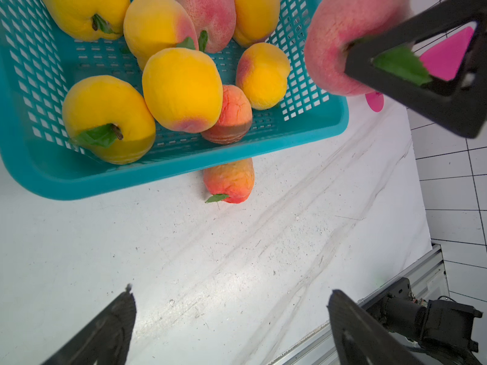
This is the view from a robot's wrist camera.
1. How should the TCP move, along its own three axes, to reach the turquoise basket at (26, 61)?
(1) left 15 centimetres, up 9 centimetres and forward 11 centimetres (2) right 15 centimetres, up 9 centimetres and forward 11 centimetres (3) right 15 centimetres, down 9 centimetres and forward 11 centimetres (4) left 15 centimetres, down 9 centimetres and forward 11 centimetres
(1)
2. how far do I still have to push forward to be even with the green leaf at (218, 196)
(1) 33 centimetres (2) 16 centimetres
(2)
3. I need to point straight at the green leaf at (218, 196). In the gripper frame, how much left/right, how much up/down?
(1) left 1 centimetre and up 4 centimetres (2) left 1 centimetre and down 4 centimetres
(2)
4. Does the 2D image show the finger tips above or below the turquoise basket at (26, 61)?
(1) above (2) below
(2)
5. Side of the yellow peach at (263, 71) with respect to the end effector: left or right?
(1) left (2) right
(2)
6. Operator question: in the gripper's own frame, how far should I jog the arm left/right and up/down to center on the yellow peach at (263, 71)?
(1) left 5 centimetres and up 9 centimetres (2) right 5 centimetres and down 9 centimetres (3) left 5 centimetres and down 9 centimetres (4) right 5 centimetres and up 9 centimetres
(4)
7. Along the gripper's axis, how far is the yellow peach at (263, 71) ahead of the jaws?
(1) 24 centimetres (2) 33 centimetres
(1)
